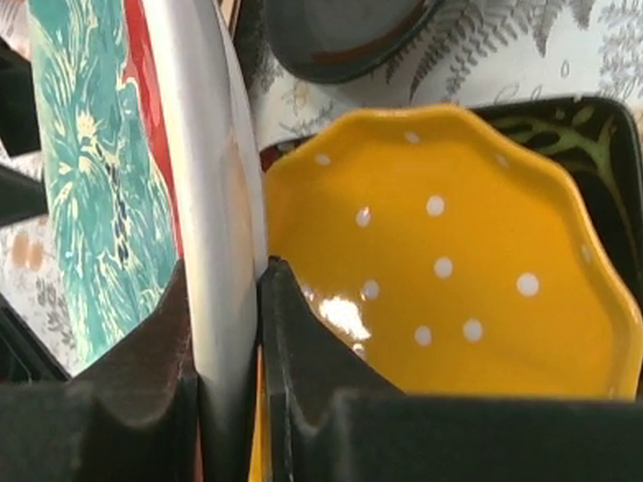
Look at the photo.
Question: Camera distance of the point at (114, 288) (meters)? Just the number.
Answer: 0.232

Question: Estimate the real-world distance between the point at (227, 125) and the point at (242, 173). Measure in meters. Just the number.
Answer: 0.009

Question: Say whether the point at (533, 173) is located less than 0.3 metres from the camera that shot this. Write 1 for yes and 0 for no.
Answer: 1

Question: Looking at this photo, what's the depth of the point at (227, 125) (meters)? Just the number.
Answer: 0.092

Question: what is distance of the point at (206, 25) to the camera
Measure in meters. Just the number.
Answer: 0.090

